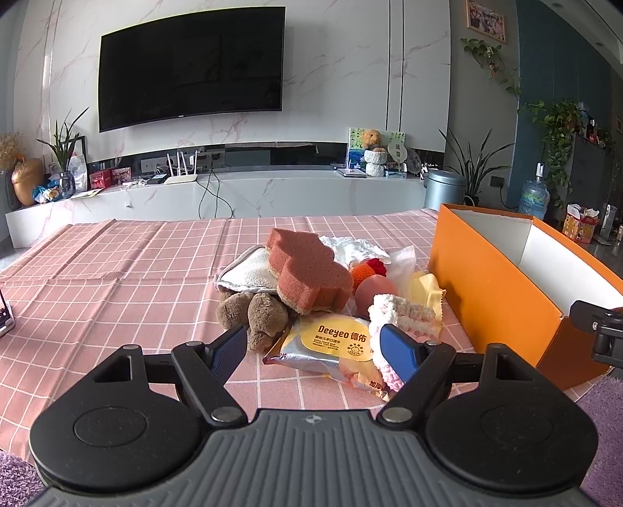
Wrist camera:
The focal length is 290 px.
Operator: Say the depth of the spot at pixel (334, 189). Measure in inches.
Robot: Approx. 65.2 inches
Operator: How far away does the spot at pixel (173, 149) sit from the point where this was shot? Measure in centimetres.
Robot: Approx. 162.6 centimetres
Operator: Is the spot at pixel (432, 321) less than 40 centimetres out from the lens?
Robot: Yes
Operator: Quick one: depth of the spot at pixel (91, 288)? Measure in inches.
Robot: Approx. 14.7 inches
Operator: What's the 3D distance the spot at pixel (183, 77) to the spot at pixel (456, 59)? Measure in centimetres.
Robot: Approx. 188.7 centimetres
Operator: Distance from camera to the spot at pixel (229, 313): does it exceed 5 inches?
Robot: Yes
